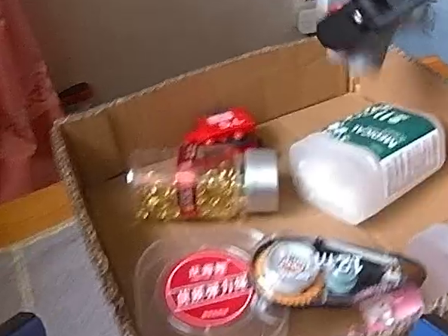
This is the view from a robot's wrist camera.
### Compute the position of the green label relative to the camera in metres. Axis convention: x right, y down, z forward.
(0.102, -0.035, 0.341)

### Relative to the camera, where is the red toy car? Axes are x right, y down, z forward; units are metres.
(-0.003, -0.041, 0.401)

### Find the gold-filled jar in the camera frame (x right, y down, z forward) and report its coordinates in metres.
(-0.014, -0.001, 0.346)

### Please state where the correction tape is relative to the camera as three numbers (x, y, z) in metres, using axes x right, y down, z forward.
(0.051, 0.043, 0.266)

